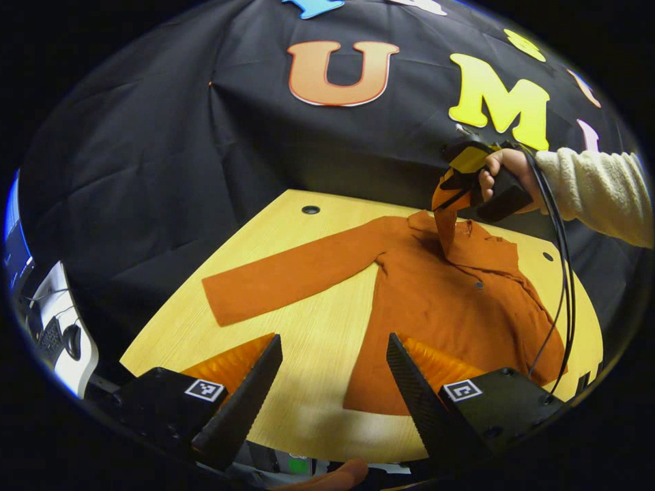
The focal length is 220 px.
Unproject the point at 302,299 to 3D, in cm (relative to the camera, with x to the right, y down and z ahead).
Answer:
(-4.2, 10.3, 35.2)

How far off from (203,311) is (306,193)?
0.58 meters

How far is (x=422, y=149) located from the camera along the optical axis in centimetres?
50.6

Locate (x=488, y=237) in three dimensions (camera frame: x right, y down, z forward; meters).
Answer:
(0.478, -0.031, 0.522)

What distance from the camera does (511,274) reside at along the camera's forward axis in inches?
14.33

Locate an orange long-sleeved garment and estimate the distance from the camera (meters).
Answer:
(436, 300), 0.342 meters

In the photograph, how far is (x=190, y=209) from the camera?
665 millimetres

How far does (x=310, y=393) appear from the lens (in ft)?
0.70

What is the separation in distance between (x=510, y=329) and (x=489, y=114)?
1.952ft

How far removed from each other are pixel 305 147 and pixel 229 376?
0.67 metres

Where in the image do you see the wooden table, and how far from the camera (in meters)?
(313, 354), 0.263 meters

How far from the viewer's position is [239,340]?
10.74 inches

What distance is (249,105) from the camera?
1.707 feet

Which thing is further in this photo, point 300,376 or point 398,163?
point 398,163

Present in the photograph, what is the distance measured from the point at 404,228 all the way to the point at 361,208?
0.561 feet

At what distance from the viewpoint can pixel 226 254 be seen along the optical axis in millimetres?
450

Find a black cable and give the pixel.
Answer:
(562,272)

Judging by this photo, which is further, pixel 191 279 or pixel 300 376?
pixel 191 279

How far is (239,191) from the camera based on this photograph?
0.74 m

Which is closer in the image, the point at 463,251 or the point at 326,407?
the point at 326,407
